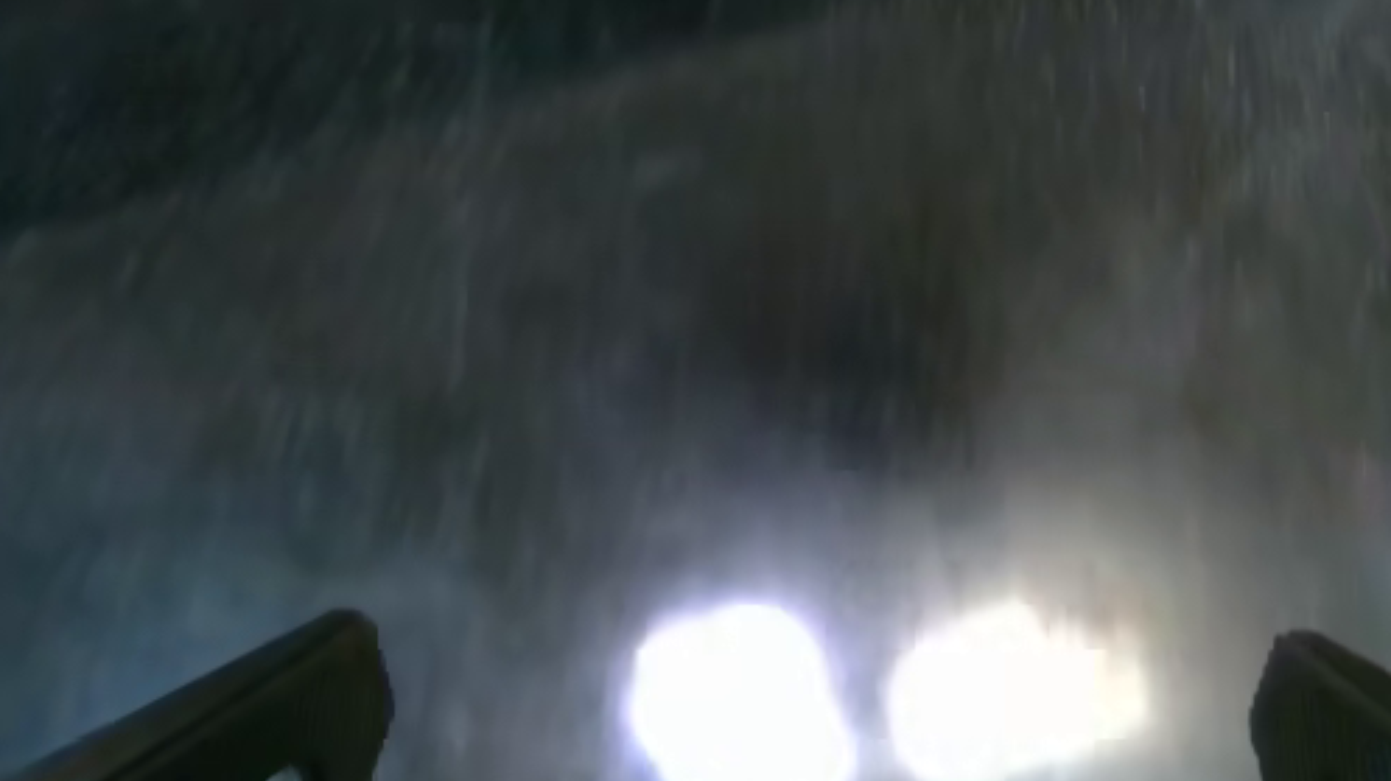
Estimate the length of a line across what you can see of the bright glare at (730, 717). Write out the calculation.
Actual size ~ 5.2 cm
Edge pixels: (643, 747), (828, 685)
Size in the image = sqrt((828 - 643)**2 + (747 - 685)**2) = 195 px
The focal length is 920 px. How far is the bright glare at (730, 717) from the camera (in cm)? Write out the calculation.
Distance = focal length * actual size / size in the image = 920 * 5.2 / 195 = 24.5 cm
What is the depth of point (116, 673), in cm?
25.1
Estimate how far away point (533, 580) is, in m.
0.247
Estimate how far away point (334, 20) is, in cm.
25.5
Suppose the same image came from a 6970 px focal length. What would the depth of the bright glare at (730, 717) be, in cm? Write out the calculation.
Distance = focal length * actual size / size in the image = 6970 * 5.2 / 195 = 185.9 cm
